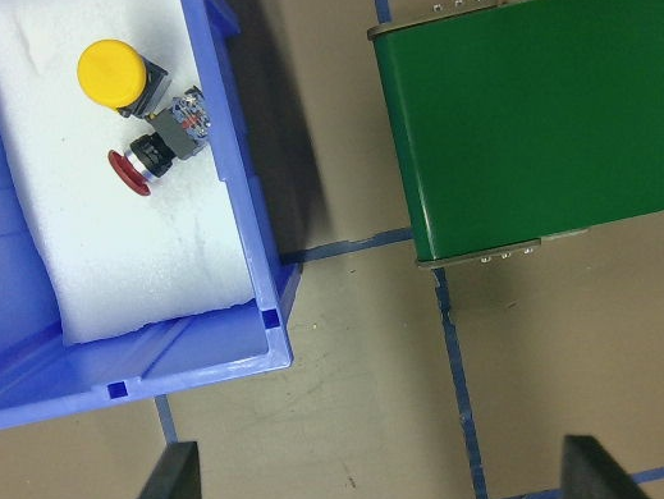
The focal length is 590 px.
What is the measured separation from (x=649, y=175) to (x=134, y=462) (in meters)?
0.447

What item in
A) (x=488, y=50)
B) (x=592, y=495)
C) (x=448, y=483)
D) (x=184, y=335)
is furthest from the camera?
(x=448, y=483)

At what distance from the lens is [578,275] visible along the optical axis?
46.3 cm

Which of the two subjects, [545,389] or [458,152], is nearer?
[458,152]

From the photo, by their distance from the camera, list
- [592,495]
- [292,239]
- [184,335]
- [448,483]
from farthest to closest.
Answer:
1. [448,483]
2. [292,239]
3. [184,335]
4. [592,495]

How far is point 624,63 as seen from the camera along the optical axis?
1.238ft

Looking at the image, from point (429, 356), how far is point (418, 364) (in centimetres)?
1.0

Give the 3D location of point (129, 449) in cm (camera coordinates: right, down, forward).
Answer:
(-16.6, 16.5, 49.0)

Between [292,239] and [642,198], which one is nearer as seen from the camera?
[642,198]

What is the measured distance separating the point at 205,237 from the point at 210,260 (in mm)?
17

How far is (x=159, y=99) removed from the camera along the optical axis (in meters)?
0.406

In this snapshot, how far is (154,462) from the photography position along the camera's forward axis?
0.492 meters

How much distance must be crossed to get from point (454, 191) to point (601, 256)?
15.3 cm

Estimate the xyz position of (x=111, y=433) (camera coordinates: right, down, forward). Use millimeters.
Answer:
(-180, 151, 488)

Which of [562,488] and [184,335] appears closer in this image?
[562,488]

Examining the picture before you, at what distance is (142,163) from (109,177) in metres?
0.041

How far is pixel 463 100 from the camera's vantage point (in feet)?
1.250

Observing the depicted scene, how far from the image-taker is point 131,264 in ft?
1.420

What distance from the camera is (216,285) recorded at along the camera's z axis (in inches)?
17.16

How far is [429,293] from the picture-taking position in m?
0.466

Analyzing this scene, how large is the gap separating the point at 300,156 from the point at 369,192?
0.060 metres

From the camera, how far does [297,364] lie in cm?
47.7

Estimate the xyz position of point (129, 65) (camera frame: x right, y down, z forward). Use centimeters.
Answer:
(-11.8, -10.7, 34.3)
